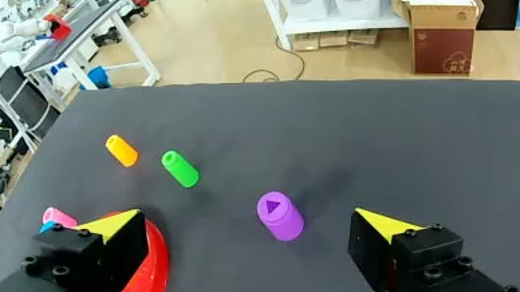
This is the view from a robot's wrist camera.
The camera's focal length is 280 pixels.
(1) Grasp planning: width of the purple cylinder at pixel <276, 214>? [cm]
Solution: 3.2 centimeters
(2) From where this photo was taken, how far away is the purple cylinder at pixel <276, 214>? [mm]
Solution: 243 millimeters
